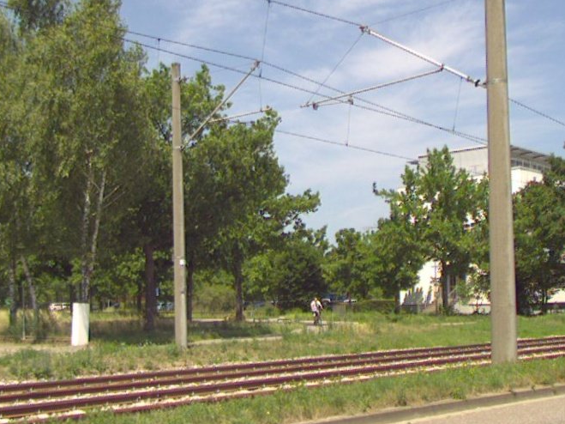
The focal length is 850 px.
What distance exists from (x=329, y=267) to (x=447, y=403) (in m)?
68.2

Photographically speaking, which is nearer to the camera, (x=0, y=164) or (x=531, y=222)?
(x=0, y=164)

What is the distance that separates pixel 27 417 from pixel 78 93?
51.2 ft

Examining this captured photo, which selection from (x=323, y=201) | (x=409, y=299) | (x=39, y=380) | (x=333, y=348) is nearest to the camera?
(x=39, y=380)

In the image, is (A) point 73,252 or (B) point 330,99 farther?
(A) point 73,252

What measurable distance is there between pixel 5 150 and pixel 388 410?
2216 cm

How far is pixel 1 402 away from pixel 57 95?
1391cm

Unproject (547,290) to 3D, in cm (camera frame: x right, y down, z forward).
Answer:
(1880, 547, 6270)

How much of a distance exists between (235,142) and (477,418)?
2382 centimetres

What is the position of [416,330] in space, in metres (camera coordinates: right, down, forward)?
(4.88, 4.21, 31.91)

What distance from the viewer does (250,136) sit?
3350 centimetres

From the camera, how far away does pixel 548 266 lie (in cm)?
6175

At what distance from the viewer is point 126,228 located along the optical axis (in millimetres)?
32983

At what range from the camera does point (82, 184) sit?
2993 centimetres

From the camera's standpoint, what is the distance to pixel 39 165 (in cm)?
2679

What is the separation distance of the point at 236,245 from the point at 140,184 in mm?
20211

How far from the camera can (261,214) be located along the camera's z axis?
53.4 meters

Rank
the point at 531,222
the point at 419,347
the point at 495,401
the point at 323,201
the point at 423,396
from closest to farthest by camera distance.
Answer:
the point at 423,396 < the point at 495,401 < the point at 419,347 < the point at 323,201 < the point at 531,222

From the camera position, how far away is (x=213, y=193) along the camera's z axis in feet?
117

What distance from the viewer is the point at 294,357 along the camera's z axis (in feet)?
74.9

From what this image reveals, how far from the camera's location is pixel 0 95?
28.2 metres

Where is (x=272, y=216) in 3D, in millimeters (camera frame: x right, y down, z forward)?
(-739, 327, 53293)

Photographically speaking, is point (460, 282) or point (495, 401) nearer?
point (495, 401)
